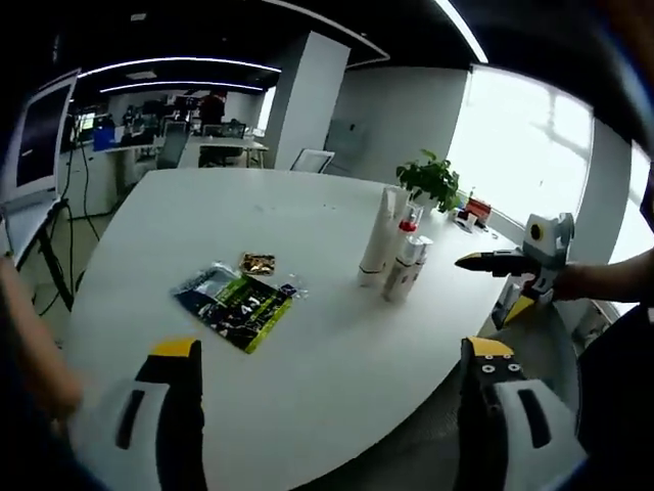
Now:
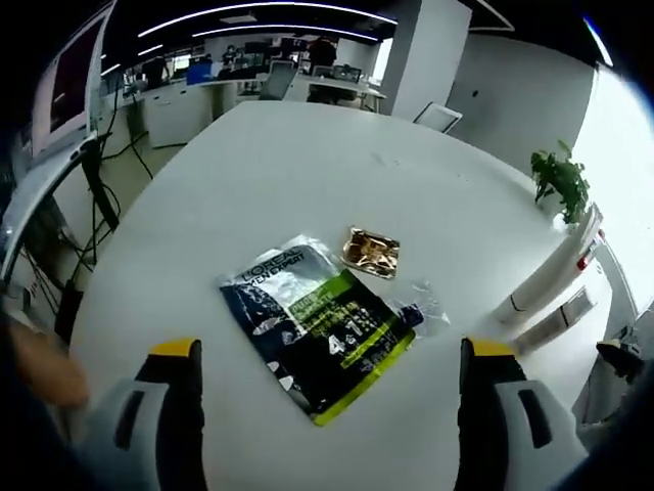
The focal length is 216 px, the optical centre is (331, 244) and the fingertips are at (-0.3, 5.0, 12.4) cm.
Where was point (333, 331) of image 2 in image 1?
[242, 303]
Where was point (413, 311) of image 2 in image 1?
[288, 287]
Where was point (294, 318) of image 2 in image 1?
[220, 301]
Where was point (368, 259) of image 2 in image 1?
[256, 267]
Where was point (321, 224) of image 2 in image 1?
[223, 253]
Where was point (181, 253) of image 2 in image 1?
[140, 283]
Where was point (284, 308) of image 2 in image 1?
[213, 298]
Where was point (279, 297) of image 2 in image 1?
[208, 293]
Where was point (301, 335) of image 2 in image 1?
[225, 308]
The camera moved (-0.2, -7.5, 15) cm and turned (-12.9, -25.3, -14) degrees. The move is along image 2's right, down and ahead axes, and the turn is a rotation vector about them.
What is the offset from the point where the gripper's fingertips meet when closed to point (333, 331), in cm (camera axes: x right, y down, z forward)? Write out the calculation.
Match in image 1: (242, 303)
Lens distortion: small
Corrected for the turn = (242, 303) rotated by (12.9, 25.3, 14) degrees = (338, 240)
Disparity in y = 240 - 331 = -91 px
Pixels from centre = 240 - 244 = -4 px
Depth = (focal length * move down - pixels from centre * move ahead) / disparity = (216 * (-7.5) - (-4) * 15) / (-91) = (-1620 - (-60)) / (-91) = -1560 / (-91) = 17.1 cm
Right of the camera: about 0.2 cm
Down from the camera: about 7.3 cm
From the fingertips = (right, down, depth) - fingertips = (0.2, 7.3, 17.1) - (-0.3, 5.0, 12.4) = (0.5, 2.3, 4.7) cm
Between the fingers? no
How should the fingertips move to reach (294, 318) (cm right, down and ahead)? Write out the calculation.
Match in image 1: (220, 301)
Lens distortion: significant, but it mostly cancels in the depth
Corrected for the turn = (220, 301) rotated by (12.9, 25.3, 14) degrees = (321, 234)
Disparity in y = 234 - 318 = -84 px
Pixels from centre = 234 - 244 = -10 px
Depth = (focal length * move down - pixels from centre * move ahead) / disparity = (216 * (-7.5) - (-10) * 15) / (-84) = (-1620 - (-150)) / (-84) = -1470 / (-84) = 17.5 cm
Right of the camera: about -3.1 cm
Down from the camera: about 6.3 cm
From the fingertips = (right, down, depth) - fingertips = (-3.1, 6.3, 17.5) - (-0.3, 5.0, 12.4) = (-2.8, 1.3, 5.1) cm
Between the fingers? no
